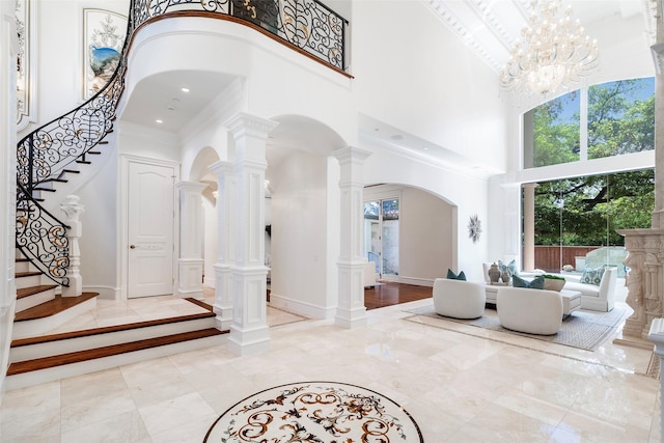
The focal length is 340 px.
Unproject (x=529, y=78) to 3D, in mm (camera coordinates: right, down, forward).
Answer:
(3568, -2585, 6113)

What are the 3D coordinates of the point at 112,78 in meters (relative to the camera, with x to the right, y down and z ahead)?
(-3.90, -2.55, 6.02)

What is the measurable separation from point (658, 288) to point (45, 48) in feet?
35.6

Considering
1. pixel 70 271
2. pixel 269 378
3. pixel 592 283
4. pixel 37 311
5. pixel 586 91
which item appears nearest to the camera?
pixel 269 378

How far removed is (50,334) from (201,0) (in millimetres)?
4072

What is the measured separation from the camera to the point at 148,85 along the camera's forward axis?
430cm

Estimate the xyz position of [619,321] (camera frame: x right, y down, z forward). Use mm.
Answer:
(4815, 1666, 5664)

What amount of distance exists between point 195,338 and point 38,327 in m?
1.64

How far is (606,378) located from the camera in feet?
11.0

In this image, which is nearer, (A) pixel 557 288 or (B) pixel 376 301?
(A) pixel 557 288

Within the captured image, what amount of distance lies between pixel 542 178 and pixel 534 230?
1.52 meters

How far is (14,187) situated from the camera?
10.1 feet

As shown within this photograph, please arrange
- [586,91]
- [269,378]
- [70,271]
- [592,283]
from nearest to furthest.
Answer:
[269,378] → [70,271] → [592,283] → [586,91]

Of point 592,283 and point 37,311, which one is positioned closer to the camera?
point 37,311

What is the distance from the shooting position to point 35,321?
371cm

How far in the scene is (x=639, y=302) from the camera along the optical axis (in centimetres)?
454

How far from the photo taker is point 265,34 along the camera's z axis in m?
4.25

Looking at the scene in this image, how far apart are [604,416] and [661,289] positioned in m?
2.78

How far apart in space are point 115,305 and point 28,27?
5.62 meters

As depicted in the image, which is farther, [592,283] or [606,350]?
[592,283]

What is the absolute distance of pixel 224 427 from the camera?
2451mm

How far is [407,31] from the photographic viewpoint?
6484mm

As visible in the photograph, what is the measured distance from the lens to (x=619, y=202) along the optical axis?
26.4 feet
